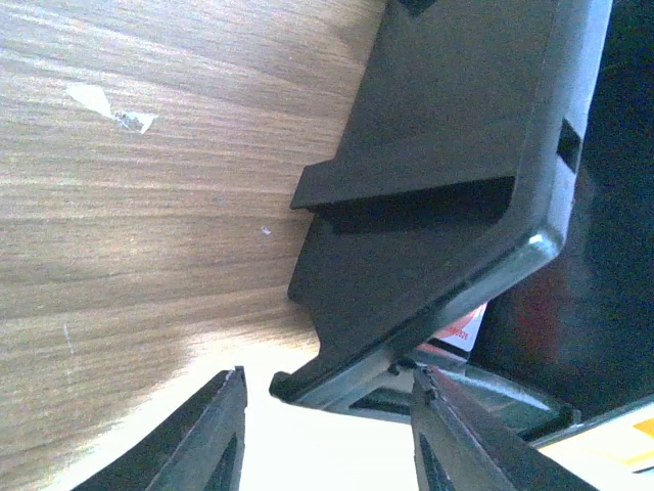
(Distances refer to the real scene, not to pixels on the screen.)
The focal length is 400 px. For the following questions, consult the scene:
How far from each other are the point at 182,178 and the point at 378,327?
64 millimetres

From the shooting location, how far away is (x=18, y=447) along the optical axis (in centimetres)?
8.4

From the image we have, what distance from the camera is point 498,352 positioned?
0.16 metres

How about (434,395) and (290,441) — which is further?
(290,441)

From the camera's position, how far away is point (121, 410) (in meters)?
0.10

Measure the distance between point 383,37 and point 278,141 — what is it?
5.6 centimetres

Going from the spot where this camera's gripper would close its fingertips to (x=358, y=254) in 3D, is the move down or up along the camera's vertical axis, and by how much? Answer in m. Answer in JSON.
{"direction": "up", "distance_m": 0.033}

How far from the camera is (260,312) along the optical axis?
0.12m

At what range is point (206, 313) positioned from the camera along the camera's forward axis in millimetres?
108

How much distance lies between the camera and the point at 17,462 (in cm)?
8.4

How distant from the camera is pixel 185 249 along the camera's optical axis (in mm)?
105

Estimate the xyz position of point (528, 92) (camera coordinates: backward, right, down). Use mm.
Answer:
(-71, 36, -28)

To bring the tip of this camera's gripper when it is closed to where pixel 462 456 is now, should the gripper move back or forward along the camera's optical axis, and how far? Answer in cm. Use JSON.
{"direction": "back", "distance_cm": 3.0}

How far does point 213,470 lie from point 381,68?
12.1cm

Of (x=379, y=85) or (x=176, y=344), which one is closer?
(x=176, y=344)

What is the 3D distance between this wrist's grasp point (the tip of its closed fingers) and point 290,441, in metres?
0.04

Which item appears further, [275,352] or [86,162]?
[275,352]

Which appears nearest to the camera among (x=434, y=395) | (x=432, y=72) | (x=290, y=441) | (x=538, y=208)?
(x=538, y=208)

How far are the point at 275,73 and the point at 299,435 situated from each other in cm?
11.2

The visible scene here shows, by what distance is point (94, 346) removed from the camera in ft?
0.30

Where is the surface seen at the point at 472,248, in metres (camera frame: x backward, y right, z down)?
(-0.065, 0.024, 0.000)

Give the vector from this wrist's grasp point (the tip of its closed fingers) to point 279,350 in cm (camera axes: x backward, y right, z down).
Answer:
(-2.7, -1.5, -0.4)

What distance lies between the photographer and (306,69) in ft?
0.42

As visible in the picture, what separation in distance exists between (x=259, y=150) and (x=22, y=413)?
0.09 metres

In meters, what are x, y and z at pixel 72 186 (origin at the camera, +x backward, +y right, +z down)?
(-0.090, -0.057, -0.014)

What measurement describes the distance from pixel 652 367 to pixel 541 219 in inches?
4.31

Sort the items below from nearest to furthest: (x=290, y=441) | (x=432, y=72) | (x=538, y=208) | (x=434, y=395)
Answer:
(x=538, y=208) < (x=434, y=395) < (x=432, y=72) < (x=290, y=441)
